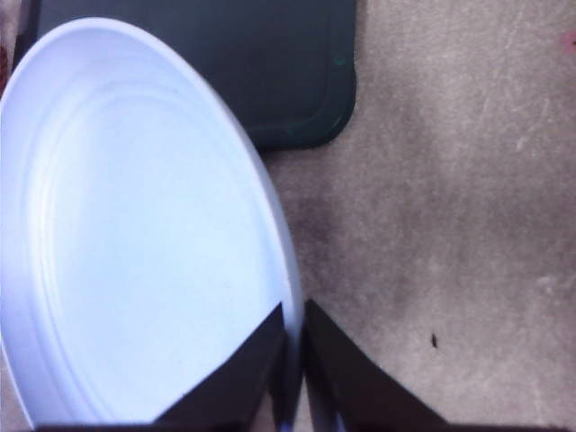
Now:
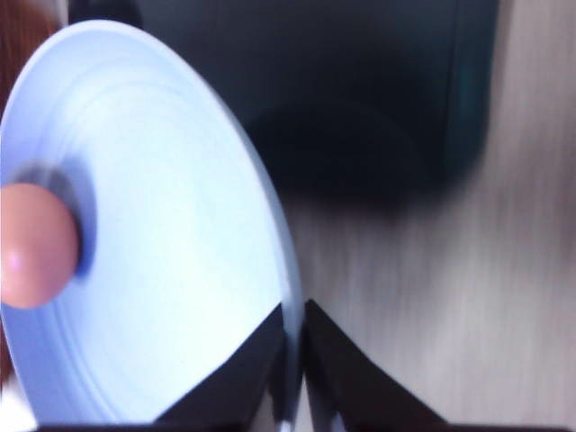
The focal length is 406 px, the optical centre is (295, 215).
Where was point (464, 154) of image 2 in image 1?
[341, 100]
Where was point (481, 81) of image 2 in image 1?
[349, 50]
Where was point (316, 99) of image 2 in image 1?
[233, 77]
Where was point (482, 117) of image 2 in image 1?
[351, 74]
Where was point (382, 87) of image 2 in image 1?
[282, 63]
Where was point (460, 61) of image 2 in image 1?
[334, 39]
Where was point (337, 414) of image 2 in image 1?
on the gripper
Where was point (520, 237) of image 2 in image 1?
[382, 156]
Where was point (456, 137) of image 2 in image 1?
[335, 89]
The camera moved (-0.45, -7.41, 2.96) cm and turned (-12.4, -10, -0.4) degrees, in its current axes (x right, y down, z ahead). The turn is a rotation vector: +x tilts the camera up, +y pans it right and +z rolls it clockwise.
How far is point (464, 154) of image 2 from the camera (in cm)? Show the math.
Same point in image 1: (341, 100)
Lens distortion: small
Corrected for the turn = (341, 100) rotated by (12.4, 10, 0.4) degrees = (425, -9)
Disparity in y = -9 − 154 = -163 px
Pixels from centre = -9 − 215 = -224 px
Depth = (focal length × move down − pixels from centre × move ahead) / disparity = (406 × (-7.41) − (-224) × 2.96) / (-163) = (-3008.46 − (-663.04)) / (-163) = -2345.42 / (-163) = 14.4 cm
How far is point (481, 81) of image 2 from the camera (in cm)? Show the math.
Same point in image 1: (349, 50)
Lens distortion: small
Corrected for the turn = (349, 50) rotated by (12.4, 10, 0.4) degrees = (438, -74)
Disparity in y = -74 − 81 = -155 px
Pixels from centre = -74 − 215 = -289 px
Depth = (focal length × move down − pixels from centre × move ahead) / disparity = (406 × (-7.41) − (-289) × 2.96) / (-155) = (-3008.46 − (-855.44)) / (-155) = -2153.02 / (-155) = 13.9 cm
